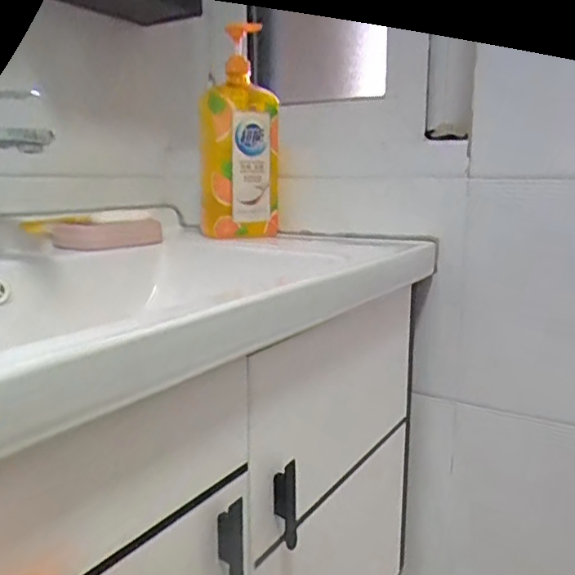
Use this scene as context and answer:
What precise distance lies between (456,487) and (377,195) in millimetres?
463

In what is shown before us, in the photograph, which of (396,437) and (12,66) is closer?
(396,437)

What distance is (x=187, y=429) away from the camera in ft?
1.42

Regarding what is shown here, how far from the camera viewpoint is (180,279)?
2.621 feet

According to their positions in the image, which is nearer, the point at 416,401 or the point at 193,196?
the point at 416,401

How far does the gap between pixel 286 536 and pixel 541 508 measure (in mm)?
509

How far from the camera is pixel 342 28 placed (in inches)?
43.34

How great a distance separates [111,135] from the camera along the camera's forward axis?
113.2 centimetres

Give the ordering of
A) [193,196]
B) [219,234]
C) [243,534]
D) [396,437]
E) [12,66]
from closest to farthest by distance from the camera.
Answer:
[243,534]
[396,437]
[219,234]
[193,196]
[12,66]

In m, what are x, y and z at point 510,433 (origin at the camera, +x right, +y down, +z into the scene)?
(0.312, 0.205, 0.832)

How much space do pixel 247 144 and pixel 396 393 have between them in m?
0.41

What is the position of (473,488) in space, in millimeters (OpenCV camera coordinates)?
(276, 297, 879)

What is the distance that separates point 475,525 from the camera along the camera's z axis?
0.89 metres

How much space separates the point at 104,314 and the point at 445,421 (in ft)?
1.63

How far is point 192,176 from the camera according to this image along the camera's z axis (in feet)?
3.38

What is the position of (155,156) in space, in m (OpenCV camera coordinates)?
(-0.237, -0.235, 1.065)

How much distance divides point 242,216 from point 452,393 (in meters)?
0.47

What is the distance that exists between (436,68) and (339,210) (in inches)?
10.76

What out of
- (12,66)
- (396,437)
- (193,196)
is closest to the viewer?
(396,437)

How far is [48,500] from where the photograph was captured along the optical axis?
335 mm

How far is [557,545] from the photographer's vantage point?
0.88 m

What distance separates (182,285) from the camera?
0.80 m

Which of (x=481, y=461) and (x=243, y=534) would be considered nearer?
(x=243, y=534)
